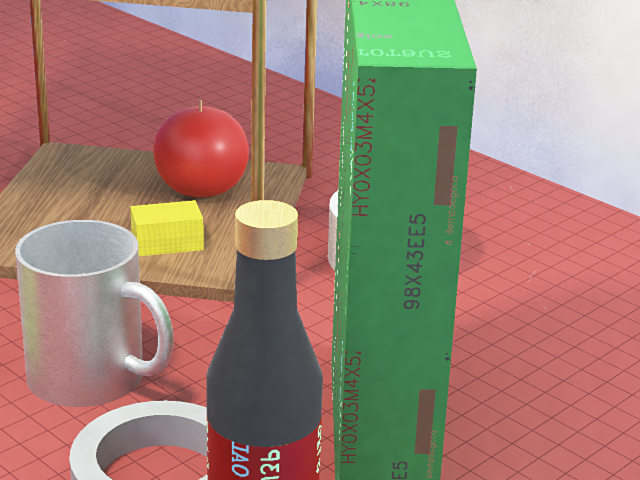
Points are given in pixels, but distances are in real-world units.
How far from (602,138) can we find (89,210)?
490 millimetres

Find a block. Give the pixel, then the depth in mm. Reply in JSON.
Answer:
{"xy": [167, 227], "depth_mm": 1060}

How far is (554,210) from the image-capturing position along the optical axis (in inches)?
46.68

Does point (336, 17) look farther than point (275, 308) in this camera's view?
Yes

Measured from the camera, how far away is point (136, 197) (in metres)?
1.159

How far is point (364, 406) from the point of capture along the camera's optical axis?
0.749 metres

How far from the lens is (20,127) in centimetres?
131.4

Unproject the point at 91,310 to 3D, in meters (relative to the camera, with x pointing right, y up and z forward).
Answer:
(-0.148, -0.046, 0.867)

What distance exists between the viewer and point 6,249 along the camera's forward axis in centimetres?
106.9

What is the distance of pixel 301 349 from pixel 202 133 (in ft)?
1.573

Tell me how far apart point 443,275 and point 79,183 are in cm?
55.0

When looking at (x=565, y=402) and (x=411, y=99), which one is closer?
(x=411, y=99)

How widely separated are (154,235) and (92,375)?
7.72 inches

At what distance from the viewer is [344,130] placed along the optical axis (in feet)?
2.653

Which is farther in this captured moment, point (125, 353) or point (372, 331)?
point (125, 353)

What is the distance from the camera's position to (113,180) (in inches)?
46.77

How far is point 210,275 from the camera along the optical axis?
104.1 cm

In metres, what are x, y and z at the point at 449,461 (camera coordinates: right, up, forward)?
(0.083, -0.142, 0.858)
